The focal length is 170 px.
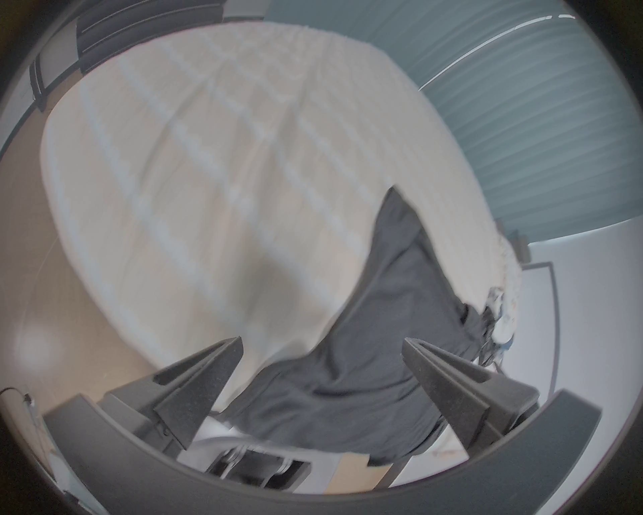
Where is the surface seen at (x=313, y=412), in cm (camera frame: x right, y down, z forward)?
(-0.8, 17.2, 15.3)

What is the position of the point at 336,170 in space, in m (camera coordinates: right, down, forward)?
(0.021, -0.118, 0.220)

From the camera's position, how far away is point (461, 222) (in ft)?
1.532

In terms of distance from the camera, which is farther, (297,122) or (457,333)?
(457,333)

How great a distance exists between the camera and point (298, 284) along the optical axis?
17.7cm

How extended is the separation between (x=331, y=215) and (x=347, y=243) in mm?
39

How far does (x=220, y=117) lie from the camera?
0.480 ft

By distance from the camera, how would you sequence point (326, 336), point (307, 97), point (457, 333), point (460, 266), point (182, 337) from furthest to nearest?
point (460, 266), point (457, 333), point (307, 97), point (326, 336), point (182, 337)

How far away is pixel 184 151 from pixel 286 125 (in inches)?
4.97

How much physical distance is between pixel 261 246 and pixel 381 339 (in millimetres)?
190

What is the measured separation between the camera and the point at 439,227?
14.09 inches

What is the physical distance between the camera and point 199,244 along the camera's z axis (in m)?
0.132

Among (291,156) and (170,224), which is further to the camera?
(291,156)

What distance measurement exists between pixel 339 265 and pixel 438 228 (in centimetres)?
30.2

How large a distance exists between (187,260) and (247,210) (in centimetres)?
7.1

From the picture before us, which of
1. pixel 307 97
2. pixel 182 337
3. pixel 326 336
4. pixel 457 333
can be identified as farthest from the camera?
pixel 457 333

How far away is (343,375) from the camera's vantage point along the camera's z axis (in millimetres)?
175

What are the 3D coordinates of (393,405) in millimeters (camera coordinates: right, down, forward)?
(115, 237, 212)

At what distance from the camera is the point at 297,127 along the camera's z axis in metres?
0.197

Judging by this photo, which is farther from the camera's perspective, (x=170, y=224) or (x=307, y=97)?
(x=307, y=97)

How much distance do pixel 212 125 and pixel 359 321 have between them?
0.920 ft

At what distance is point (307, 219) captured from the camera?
191 millimetres

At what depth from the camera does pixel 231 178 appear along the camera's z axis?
0.151 m
